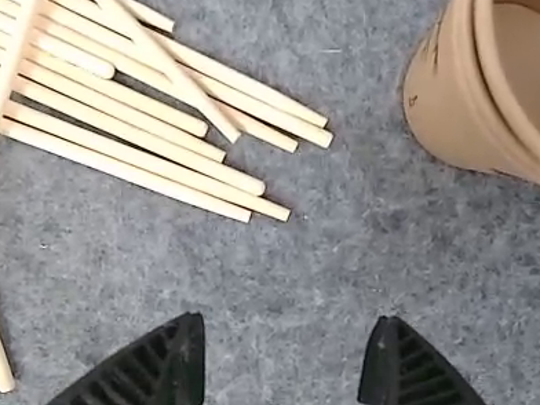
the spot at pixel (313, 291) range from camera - 22 centimetres
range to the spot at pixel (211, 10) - 22 centimetres
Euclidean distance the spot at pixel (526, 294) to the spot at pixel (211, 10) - 15 centimetres
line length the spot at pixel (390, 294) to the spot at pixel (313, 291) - 3 centimetres
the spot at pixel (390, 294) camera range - 22 centimetres
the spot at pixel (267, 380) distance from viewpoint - 22 centimetres
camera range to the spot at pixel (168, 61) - 21 centimetres
